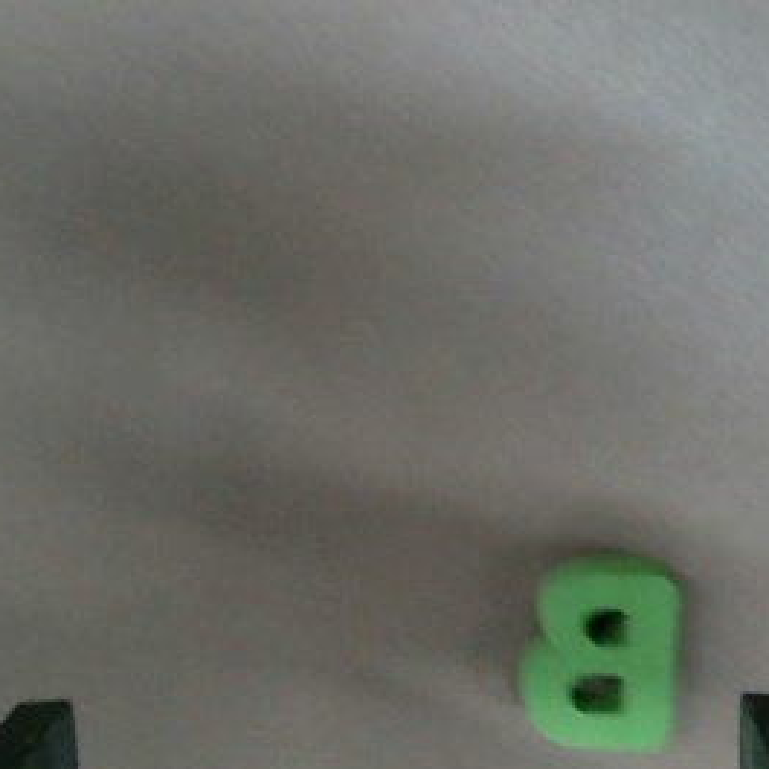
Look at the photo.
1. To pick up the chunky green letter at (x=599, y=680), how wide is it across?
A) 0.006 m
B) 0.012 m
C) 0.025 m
C
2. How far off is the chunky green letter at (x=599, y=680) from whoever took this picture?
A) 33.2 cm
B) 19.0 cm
B
